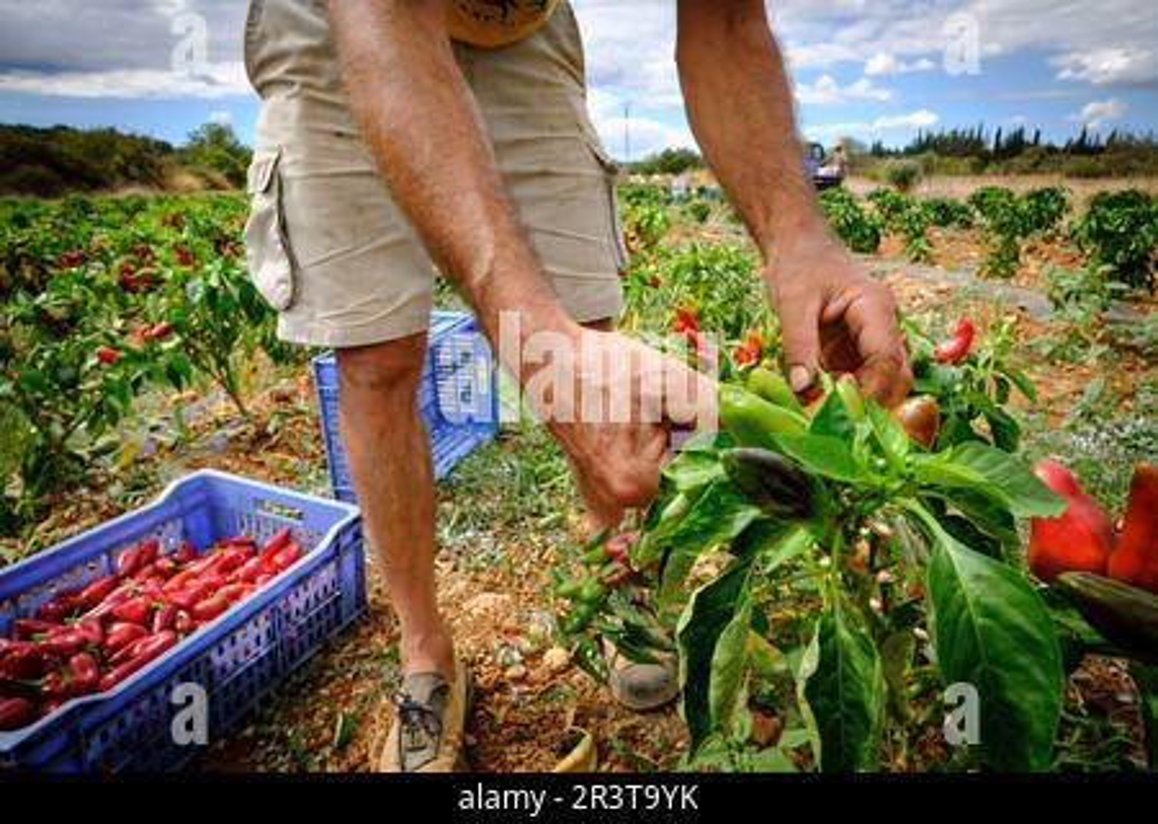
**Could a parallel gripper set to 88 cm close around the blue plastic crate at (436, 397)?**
Yes

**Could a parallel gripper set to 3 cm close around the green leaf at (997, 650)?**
No

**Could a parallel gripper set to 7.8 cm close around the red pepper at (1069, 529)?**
Yes

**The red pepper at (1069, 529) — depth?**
Relative to the camera, the red pepper at (1069, 529) sits at a depth of 73.2 cm.

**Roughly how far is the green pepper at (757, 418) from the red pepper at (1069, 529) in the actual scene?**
The 3D distance between the green pepper at (757, 418) and the red pepper at (1069, 529) comes to 27.4 cm.

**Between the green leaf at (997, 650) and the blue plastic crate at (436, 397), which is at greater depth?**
Of the green leaf at (997, 650) and the blue plastic crate at (436, 397), the more remote from the camera is the blue plastic crate.

